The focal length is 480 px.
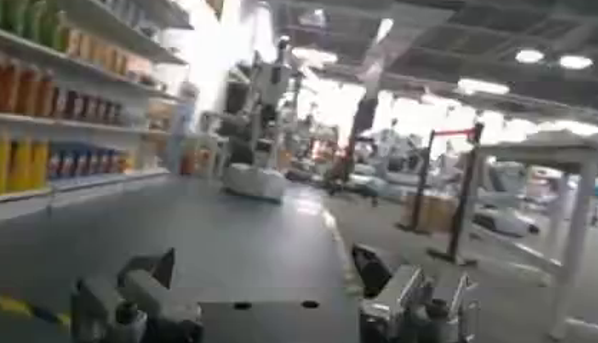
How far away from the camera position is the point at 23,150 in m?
1.981

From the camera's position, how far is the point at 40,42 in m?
1.956

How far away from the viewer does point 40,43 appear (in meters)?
1.955

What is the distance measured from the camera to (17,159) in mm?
1954

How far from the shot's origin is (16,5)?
1689mm

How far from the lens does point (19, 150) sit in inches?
77.02

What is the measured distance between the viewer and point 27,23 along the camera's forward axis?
5.871ft

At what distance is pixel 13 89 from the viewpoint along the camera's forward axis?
1.803m

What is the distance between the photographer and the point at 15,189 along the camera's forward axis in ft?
6.427
